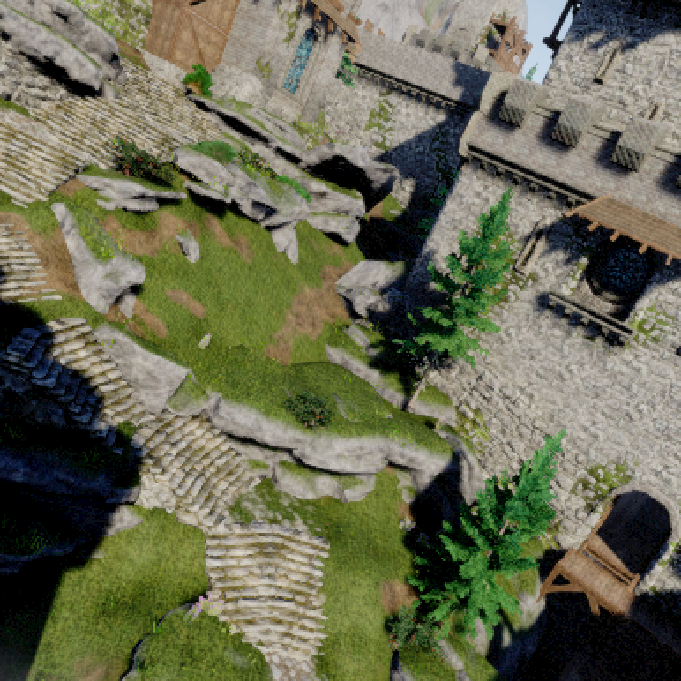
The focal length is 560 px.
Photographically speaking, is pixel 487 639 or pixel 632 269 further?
pixel 632 269

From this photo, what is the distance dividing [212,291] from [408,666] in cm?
1635

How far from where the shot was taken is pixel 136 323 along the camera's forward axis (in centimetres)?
2101

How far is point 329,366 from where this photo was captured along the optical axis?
2705 centimetres

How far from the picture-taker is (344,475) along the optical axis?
876 inches

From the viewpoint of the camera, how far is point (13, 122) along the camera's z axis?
2338cm

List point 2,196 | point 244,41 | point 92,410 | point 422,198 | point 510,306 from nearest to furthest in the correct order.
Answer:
1. point 92,410
2. point 2,196
3. point 510,306
4. point 244,41
5. point 422,198

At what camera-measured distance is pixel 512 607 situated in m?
19.3

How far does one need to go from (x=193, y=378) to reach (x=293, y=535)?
22.2ft

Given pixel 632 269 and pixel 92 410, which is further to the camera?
pixel 632 269

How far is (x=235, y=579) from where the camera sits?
17539mm

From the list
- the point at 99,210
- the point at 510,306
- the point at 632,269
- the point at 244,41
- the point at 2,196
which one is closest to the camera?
the point at 2,196

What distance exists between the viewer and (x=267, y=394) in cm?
2232

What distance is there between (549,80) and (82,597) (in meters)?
33.5

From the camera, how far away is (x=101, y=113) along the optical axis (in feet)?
86.0

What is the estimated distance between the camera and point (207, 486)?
19.2 m

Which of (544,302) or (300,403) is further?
(544,302)

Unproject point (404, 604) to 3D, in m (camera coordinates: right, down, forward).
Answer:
(2.38, 9.65, 19.68)

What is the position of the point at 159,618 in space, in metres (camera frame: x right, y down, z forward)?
(-5.05, 7.90, 15.88)

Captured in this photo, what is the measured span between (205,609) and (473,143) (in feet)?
79.3

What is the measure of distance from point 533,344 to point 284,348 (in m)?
11.9

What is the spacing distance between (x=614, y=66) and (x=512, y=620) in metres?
28.6

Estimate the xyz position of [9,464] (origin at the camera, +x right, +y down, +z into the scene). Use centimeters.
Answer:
(-850, 331, 1529)
